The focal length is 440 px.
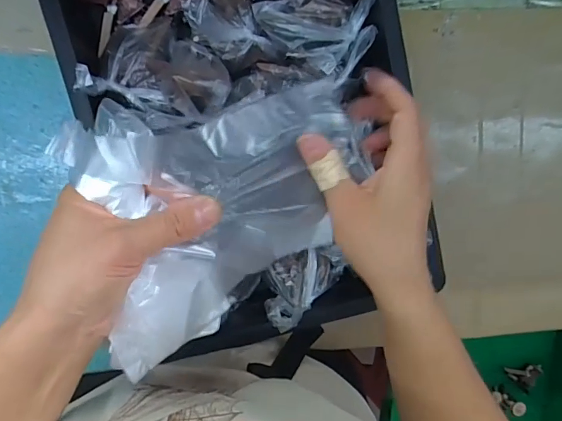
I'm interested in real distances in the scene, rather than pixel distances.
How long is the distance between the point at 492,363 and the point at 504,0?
72.9cm

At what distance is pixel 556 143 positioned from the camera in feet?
1.79

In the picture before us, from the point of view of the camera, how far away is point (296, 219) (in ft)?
0.95

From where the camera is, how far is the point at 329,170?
0.28 metres

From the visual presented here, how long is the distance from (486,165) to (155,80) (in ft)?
1.31

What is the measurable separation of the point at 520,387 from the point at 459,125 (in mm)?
660

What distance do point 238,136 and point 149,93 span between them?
0.19 meters

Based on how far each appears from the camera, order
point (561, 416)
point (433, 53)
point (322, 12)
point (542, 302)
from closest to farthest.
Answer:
1. point (322, 12)
2. point (433, 53)
3. point (542, 302)
4. point (561, 416)

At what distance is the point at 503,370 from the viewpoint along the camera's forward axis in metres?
0.92

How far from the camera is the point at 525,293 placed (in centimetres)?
57.5

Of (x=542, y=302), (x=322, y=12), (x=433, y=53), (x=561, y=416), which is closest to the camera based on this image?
(x=322, y=12)

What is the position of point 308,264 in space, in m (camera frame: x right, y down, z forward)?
(0.028, 0.057, 0.461)

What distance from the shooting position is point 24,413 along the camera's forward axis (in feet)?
0.80

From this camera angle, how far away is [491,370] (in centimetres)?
93.1

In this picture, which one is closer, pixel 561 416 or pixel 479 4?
pixel 479 4

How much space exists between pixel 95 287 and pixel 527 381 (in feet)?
3.13

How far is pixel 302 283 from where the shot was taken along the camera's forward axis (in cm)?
45.1

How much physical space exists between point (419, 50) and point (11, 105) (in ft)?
1.51

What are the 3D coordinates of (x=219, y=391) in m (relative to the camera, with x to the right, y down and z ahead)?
(-0.044, 0.129, 0.309)

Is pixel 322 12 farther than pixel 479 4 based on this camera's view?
No

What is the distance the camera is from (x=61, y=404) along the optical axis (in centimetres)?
26.2

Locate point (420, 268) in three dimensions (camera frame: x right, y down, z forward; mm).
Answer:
(88, 37, 278)

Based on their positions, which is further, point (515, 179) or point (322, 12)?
point (515, 179)
